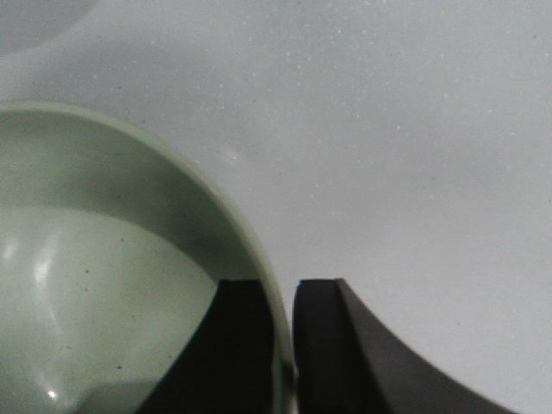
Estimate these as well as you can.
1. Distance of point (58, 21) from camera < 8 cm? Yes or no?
No.
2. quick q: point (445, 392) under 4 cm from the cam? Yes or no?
No.
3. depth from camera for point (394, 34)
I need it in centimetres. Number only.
16.3
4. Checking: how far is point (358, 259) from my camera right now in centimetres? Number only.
17.1
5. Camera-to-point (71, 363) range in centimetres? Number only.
16.1
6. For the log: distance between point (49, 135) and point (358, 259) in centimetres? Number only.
12.0
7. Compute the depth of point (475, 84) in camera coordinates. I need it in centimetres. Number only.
16.4
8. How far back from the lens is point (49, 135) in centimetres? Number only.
13.6
